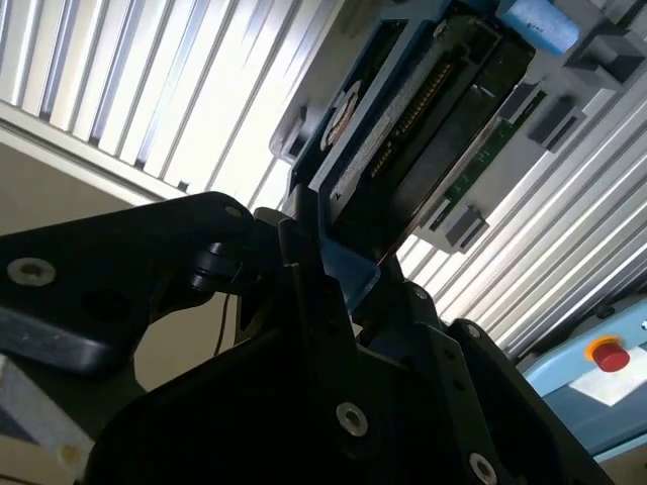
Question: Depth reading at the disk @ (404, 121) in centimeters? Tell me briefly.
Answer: Somewhere near 12.3 cm.

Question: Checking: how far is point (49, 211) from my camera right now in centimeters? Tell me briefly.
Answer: 36.2 cm from the camera.

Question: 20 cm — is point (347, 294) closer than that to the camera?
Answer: yes

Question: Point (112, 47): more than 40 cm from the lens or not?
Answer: no

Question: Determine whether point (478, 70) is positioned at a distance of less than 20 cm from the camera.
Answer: yes

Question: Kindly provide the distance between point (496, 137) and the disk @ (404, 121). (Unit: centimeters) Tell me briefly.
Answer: It comes to 23.0 cm.

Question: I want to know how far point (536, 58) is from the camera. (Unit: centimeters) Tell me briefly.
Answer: Depth: 30.3 cm.

